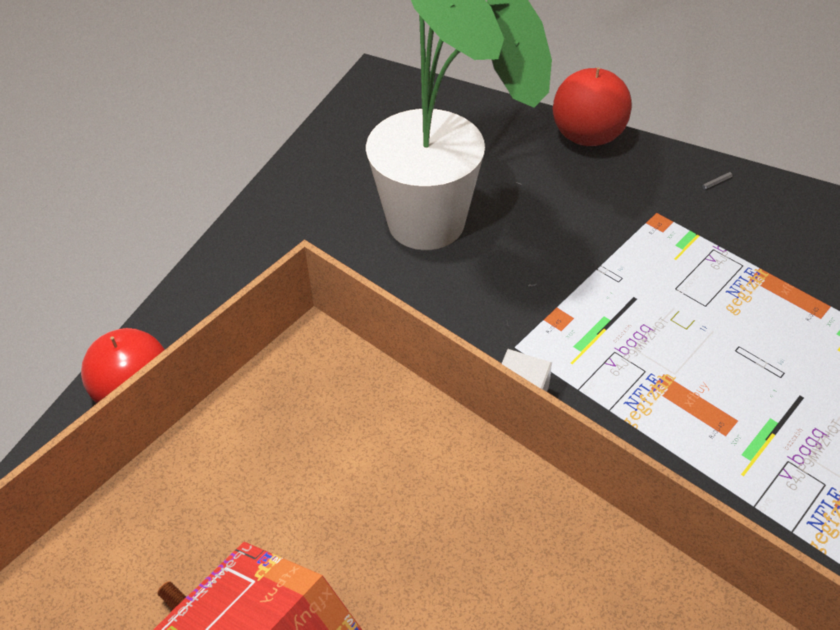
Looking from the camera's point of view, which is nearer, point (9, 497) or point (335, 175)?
point (9, 497)

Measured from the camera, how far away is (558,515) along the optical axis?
2.139ft

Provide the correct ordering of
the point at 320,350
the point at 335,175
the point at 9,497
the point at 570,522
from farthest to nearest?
the point at 335,175
the point at 320,350
the point at 570,522
the point at 9,497

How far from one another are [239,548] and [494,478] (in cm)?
19.3

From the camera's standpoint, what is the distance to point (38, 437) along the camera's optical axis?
70.3cm

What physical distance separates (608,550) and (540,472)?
0.243ft

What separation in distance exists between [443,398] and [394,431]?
48mm

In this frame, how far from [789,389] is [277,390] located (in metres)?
0.401

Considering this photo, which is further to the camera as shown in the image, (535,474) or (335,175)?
(335,175)

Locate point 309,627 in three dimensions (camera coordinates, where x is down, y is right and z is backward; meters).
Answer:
(0.171, -0.060, -0.505)

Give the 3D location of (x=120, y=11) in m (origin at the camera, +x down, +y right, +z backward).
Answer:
(-0.797, -0.786, -2.417)

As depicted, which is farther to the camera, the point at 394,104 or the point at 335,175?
the point at 394,104

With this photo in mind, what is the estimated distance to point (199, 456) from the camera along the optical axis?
0.687 meters

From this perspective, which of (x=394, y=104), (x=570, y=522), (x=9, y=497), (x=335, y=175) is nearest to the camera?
(x=9, y=497)

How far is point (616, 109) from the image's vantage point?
86.5cm

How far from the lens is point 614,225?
841 mm

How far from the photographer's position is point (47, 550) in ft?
2.100

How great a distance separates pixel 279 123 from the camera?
210.8cm

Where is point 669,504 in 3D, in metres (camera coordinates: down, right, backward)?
(0.124, 0.164, -0.607)

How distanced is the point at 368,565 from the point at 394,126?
0.373m

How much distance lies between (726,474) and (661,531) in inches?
3.04

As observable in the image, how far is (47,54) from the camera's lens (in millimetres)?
2296

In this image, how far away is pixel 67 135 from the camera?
2.090 meters
